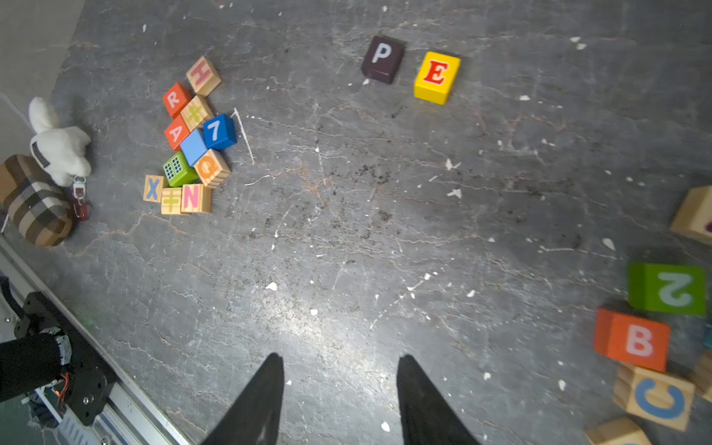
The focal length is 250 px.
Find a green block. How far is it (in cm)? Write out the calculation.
Pixel: (181, 175)
Endpoints: (169, 159), (186, 183)
Size in the image = √((186 - 169)² + (183 - 159)²) = 29 px
Actual size ≈ 3.3 cm
Distance = focal length × actual size / size in the image = 250 × 3.3 / 29 = 28.4 cm
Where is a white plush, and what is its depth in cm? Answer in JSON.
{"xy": [63, 144], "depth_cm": 32.8}
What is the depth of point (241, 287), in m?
0.27
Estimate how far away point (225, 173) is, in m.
0.28
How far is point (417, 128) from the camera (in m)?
0.23
